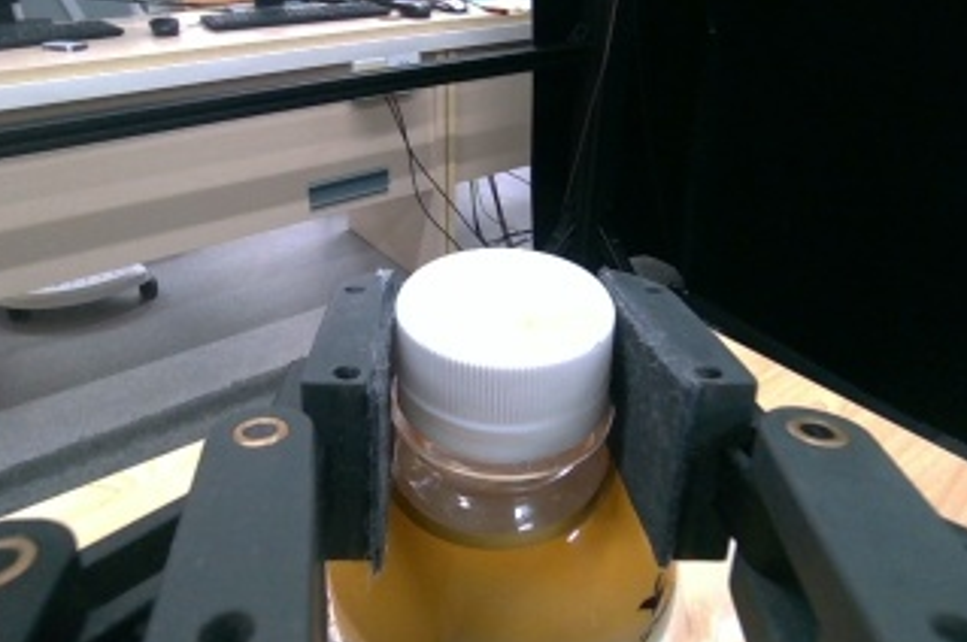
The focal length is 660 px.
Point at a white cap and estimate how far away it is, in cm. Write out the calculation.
Position in the image: (504, 310)
Opposite edges: (399, 351), (608, 360)
Apparent span = sqrt((608 - 399)^2 + (360 - 351)^2) = 209 px
Real span ≈ 2.7 cm
Depth = focal length * real span / apparent span = 660 * 2.7 / 209 = 8.5 cm
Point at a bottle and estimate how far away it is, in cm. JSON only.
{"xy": [522, 570], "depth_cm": 8.7}
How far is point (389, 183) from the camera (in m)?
1.650
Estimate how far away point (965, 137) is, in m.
1.090
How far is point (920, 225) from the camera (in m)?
1.187
